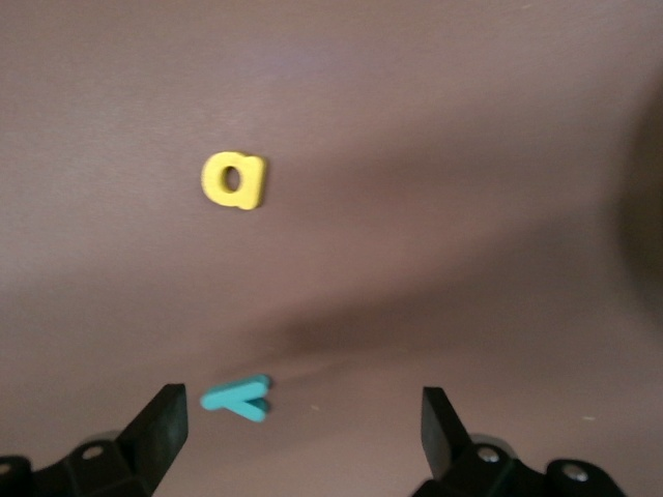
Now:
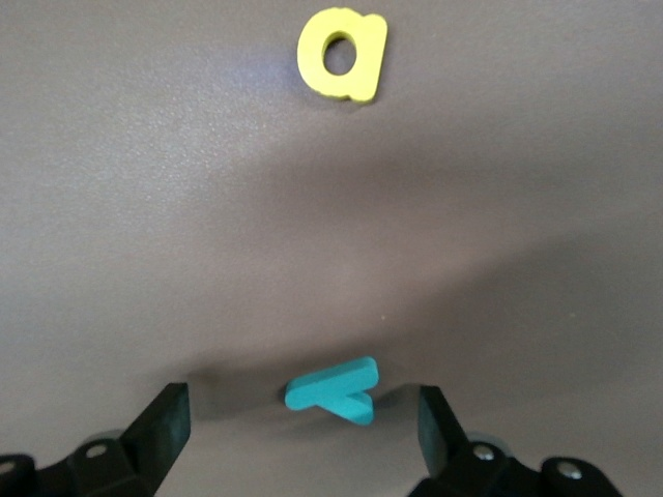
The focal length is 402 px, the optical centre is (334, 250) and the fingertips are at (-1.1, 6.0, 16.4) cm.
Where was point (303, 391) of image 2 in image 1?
[214, 397]
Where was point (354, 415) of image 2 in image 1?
[251, 415]
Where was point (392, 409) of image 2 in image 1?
[279, 411]
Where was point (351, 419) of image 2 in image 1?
[248, 418]
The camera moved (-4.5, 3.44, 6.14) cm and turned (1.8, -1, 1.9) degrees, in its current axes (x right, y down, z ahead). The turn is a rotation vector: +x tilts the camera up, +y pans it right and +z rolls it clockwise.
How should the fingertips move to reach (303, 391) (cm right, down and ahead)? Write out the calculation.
Same point in image 1: (214, 397)
Lens distortion: small
Corrected for the turn = (214, 397) rotated by (-1.8, 1, -1.9) degrees = (225, 415)
Disparity in x = 225 - 303 = -78 px
Pixels from centre = 225 - 334 = -109 px
Depth = (focal length × move right - pixels from centre × move ahead) / disparity = (402 × (-4.5) - (-109) × 6.14) / (-78) = (-1809 - (-669.26)) / (-78) = -1139.74 / (-78) = 14.6 cm
Right of the camera = (x - centre x) × depth / focal length = (303 - 334) × 14.6 / 402 = -1.1 cm
Down from the camera = (y - centre y) × depth / focal length = (391 - 250) × 14.6 / 402 = 5.1 cm
Offset = (right, down, depth) - fingertips = (-1.1, 5.1, 14.6) - (-1.1, 6.0, 16.4) = (0.0, -0.9, -1.8) cm
Is that point where the fingertips would close? maybe
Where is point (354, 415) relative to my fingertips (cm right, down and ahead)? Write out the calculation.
Same point in image 1: (251, 415)
Lens distortion: small
Corrected for the turn = (251, 415) rotated by (-1.8, 1, -1.9) degrees = (263, 432)
Disparity in x = 263 - 354 = -91 px
Pixels from centre = 263 - 334 = -71 px
Depth = (focal length × move right - pixels from centre × move ahead) / disparity = (402 × (-4.5) - (-71) × 6.14) / (-91) = (-1809 - (-435.94)) / (-91) = -1373.06 / (-91) = 15.1 cm
Right of the camera = (x - centre x) × depth / focal length = (354 - 334) × 15.1 / 402 = 0.8 cm
Down from the camera = (y - centre y) × depth / focal length = (415 - 250) × 15.1 / 402 = 6.2 cm
Offset = (right, down, depth) - fingertips = (0.8, 6.2, 15.1) - (-1.1, 6.0, 16.4) = (1.9, 0.2, -1.3) cm
Is that point where the fingertips would close? yes
